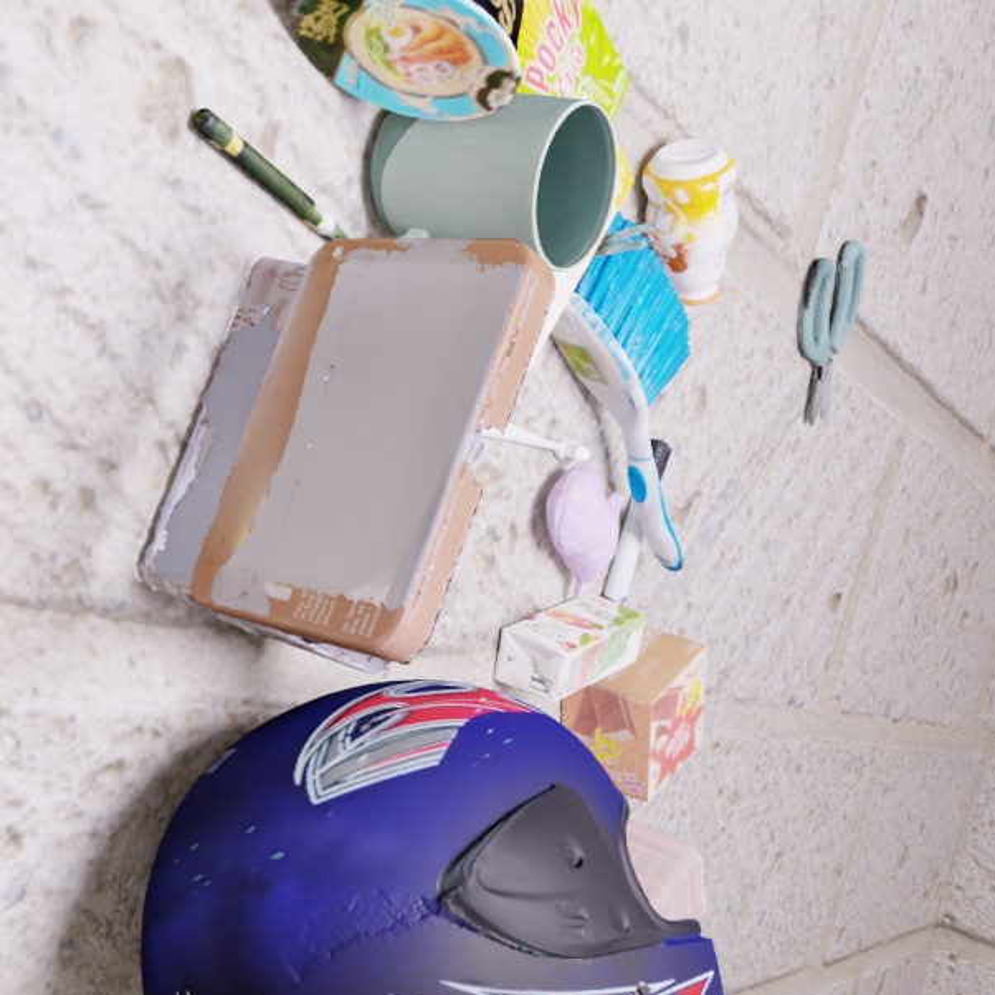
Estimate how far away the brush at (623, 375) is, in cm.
105.0
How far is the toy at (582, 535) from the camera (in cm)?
105.1
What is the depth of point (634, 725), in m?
1.12
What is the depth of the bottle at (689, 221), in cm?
103.8
